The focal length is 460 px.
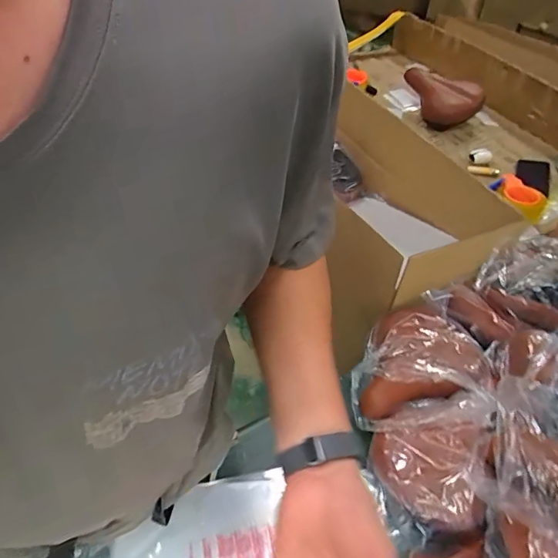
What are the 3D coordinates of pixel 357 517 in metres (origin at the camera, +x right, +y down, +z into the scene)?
(0.059, 0.180, 0.347)

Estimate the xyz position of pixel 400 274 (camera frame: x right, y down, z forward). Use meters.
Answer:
(0.216, -0.008, 0.821)

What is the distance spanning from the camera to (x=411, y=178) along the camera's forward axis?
1178 mm

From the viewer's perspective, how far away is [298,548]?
362 mm

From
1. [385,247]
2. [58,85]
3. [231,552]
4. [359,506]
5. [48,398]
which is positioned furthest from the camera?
[385,247]

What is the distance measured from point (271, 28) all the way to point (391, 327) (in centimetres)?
68.2

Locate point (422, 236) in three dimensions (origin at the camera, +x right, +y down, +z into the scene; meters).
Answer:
(0.349, -0.104, 1.119)

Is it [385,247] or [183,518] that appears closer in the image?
[183,518]

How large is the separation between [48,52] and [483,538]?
68.5cm

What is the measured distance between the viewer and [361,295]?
89.0cm

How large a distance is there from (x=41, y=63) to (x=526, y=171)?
125.6cm

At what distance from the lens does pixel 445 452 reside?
67.4 cm

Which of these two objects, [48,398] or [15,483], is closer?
[48,398]

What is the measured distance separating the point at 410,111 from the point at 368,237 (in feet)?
2.38

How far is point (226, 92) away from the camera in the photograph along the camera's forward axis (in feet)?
0.70

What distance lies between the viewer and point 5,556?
57.6 centimetres

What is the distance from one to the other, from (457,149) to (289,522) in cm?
122.6

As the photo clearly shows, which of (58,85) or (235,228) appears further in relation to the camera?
(235,228)

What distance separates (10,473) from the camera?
269 millimetres

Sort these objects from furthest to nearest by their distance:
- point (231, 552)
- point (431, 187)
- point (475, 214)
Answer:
point (431, 187) → point (475, 214) → point (231, 552)

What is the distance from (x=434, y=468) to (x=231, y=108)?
0.61 metres

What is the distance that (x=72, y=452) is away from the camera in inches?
11.10

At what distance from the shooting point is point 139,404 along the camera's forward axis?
0.28m
